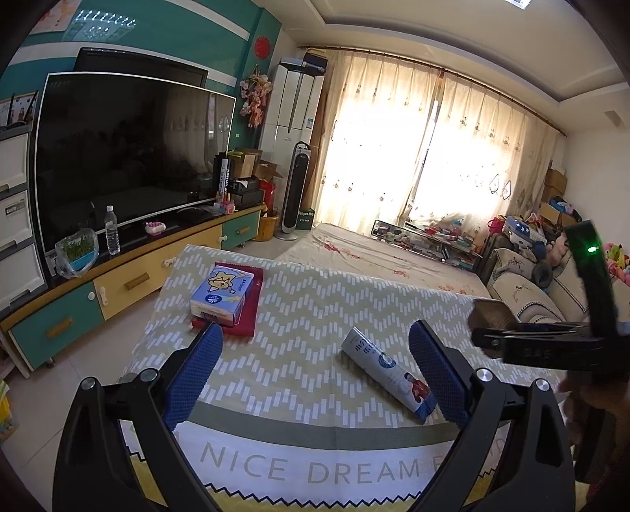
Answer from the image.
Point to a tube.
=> column 388, row 368
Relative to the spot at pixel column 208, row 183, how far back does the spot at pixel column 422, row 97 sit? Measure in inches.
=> approx. 14.0 in
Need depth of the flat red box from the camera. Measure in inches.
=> approx. 10.9 in
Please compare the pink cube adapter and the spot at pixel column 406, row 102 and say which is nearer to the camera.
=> This photo doesn't show any pink cube adapter.
